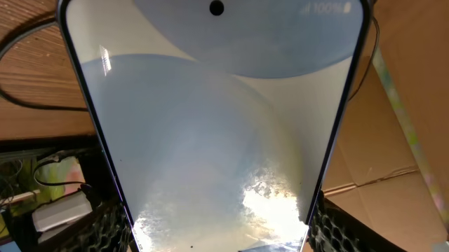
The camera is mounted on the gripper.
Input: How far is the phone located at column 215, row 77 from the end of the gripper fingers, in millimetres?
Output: 58 mm.
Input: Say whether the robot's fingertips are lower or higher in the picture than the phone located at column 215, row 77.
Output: Lower.
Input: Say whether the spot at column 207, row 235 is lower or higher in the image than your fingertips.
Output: Lower.
